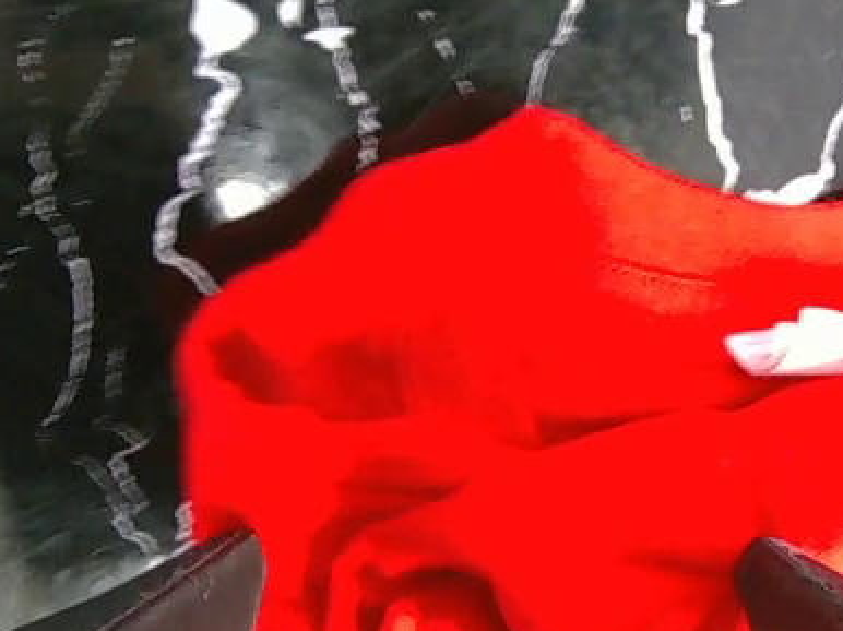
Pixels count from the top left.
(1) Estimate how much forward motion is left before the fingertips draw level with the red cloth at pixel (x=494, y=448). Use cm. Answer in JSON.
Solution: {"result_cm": 1.2}
